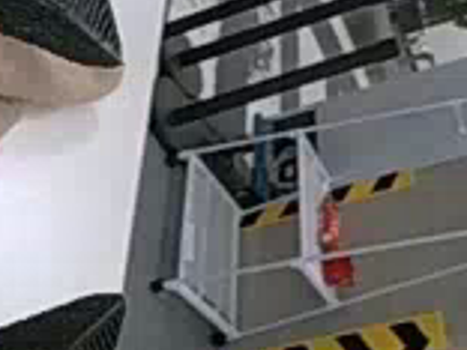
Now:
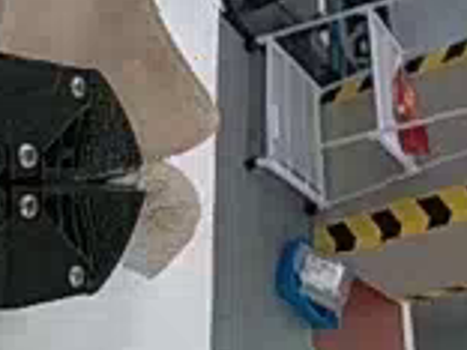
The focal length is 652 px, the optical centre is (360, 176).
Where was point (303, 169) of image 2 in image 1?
[215, 295]
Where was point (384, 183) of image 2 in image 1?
[302, 316]
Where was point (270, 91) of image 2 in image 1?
[188, 209]
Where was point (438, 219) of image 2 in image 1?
out of view
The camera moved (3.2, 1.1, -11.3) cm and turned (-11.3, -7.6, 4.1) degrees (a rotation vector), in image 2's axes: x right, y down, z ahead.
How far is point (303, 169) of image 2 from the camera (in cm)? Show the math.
Same point in image 1: (215, 295)
Lens distortion: small
With the camera's turn undone = (215, 295) rotated by (11.3, 7.6, -4.1) degrees = (310, 171)
Shift in x = 310 - 303 = 7 px, too small to triangulate
Depth ≈ 237.7 cm
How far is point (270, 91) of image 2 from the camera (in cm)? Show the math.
Same point in image 1: (188, 209)
Lens distortion: small
With the camera's turn undone = (188, 209) rotated by (11.3, 7.6, -4.1) degrees = (275, 89)
Shift in x = 275 - 270 = 5 px, too small to triangulate
Depth ≈ 232.4 cm
